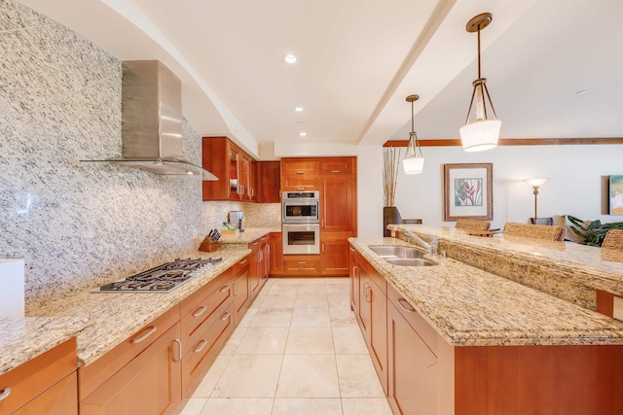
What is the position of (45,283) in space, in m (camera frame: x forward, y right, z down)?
(1.12, -1.31, 0.37)

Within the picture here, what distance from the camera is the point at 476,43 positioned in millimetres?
1492

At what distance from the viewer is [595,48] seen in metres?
1.86

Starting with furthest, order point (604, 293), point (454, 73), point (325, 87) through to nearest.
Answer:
point (325, 87), point (454, 73), point (604, 293)

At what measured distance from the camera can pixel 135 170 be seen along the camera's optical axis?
175 centimetres

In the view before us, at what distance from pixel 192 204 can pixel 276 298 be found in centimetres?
169

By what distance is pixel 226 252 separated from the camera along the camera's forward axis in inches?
99.2

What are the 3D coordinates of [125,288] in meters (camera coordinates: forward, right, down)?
(1.30, -1.06, 0.46)

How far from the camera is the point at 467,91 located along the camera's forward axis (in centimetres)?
255

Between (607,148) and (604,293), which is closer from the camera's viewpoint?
(604,293)

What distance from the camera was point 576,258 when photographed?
100 cm

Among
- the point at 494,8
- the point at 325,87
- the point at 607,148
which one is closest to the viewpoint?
the point at 494,8

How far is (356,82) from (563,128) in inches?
169

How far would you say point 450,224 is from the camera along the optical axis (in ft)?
15.0

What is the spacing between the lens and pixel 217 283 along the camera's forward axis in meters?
1.81

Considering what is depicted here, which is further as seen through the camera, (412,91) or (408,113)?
(408,113)

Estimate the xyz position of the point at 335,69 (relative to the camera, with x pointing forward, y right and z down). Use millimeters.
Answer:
(1960, 205, -1188)

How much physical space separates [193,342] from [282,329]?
109cm

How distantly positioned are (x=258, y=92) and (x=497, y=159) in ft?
15.8

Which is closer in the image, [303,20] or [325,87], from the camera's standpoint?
[303,20]

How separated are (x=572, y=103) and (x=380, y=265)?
3.71m

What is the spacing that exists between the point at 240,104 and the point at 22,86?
177cm

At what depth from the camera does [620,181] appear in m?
4.48
